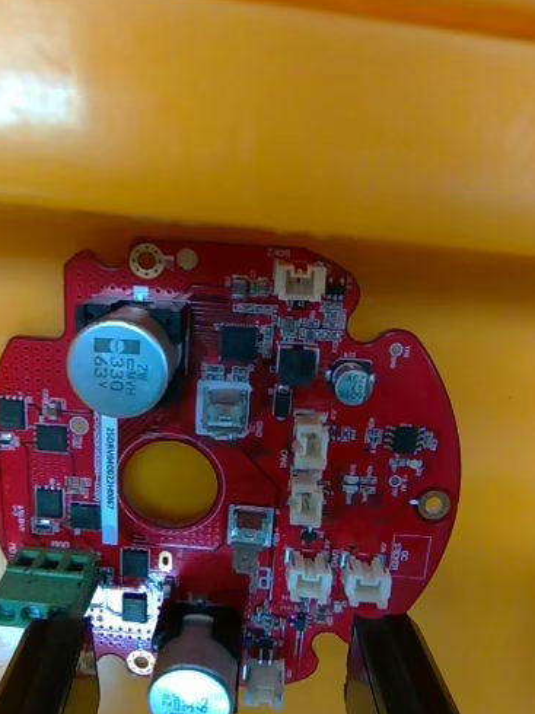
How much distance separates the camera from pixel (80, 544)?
111 mm
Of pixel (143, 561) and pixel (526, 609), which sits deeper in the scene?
Pixel (526, 609)
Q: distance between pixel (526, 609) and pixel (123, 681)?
96 mm
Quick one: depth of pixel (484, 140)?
109 mm
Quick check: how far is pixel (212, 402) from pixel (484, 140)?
70 mm
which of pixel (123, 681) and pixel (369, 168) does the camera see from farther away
Pixel (123, 681)
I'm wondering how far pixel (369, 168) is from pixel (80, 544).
91 mm
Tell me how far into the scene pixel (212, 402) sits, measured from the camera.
103 mm
